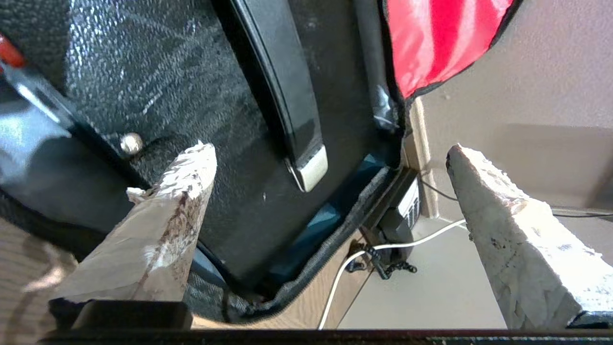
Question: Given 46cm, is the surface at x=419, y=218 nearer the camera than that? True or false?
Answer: false

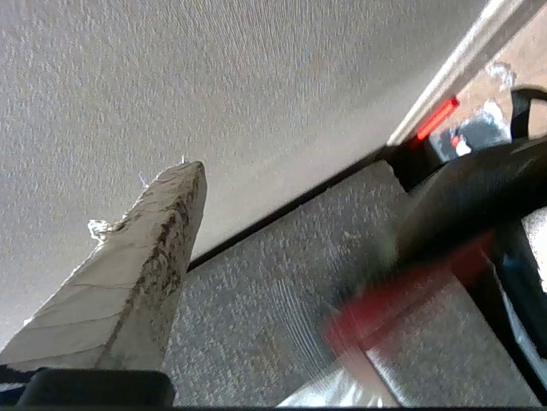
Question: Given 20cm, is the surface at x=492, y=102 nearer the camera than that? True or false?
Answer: false

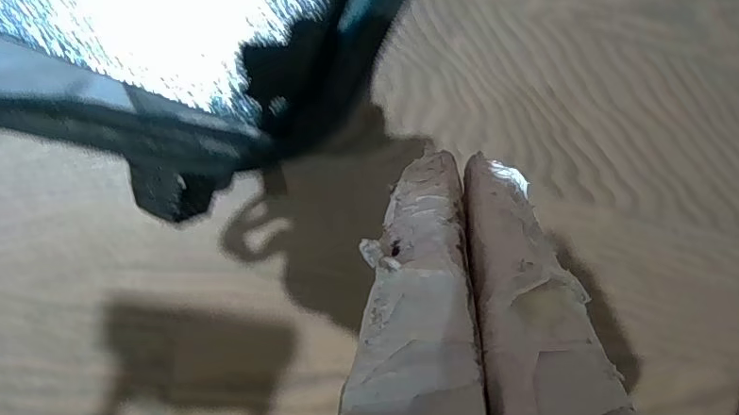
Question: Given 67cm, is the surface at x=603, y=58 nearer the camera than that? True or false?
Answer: true

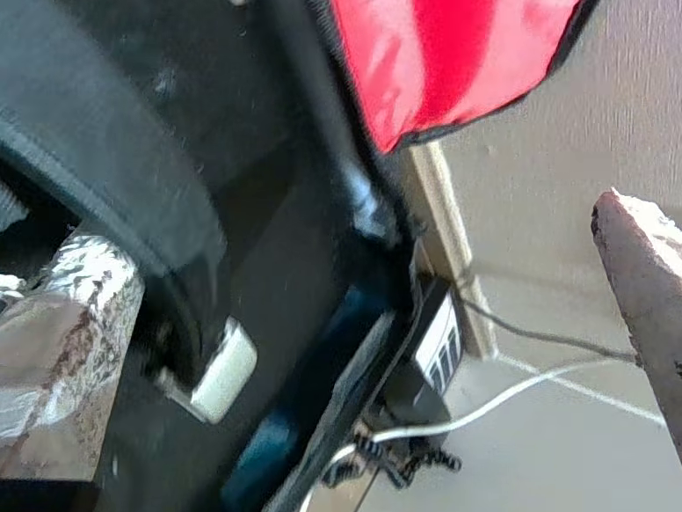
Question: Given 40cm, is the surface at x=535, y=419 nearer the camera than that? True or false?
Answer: false

